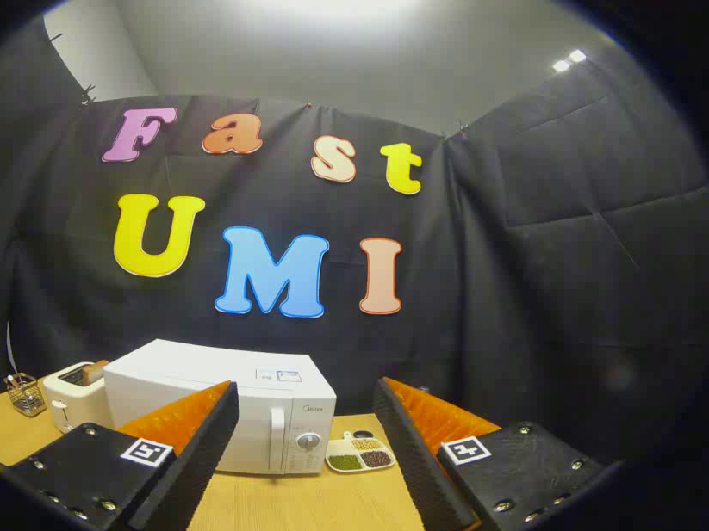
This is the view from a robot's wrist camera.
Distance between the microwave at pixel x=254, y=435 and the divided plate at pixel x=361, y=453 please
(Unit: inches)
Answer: About 10.7 in.
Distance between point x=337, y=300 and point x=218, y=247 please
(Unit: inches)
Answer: About 16.5 in.
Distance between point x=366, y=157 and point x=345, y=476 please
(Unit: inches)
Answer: About 44.8 in.
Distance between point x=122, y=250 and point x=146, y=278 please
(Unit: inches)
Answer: About 5.5 in.
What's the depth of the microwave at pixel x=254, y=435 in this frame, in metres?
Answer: About 0.345 m.
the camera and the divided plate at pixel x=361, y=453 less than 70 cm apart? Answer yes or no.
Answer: Yes.
